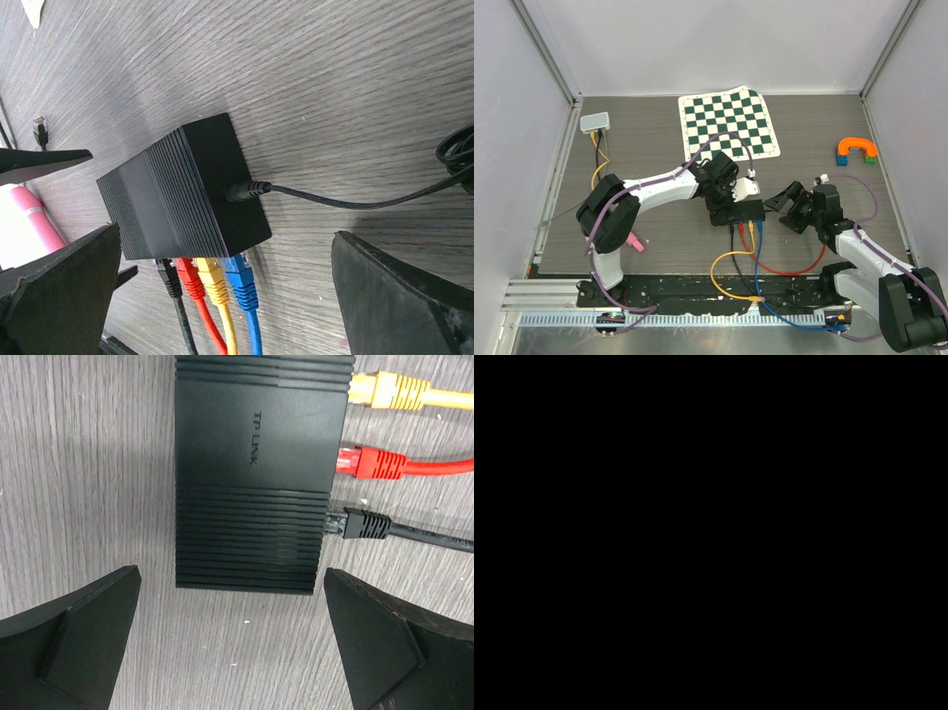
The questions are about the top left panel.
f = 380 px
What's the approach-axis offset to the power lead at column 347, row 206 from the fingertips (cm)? Close to 0.8 cm.
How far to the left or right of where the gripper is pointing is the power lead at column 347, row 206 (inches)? Should be 1.9 in right.
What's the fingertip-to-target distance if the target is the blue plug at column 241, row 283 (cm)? roughly 5.3 cm
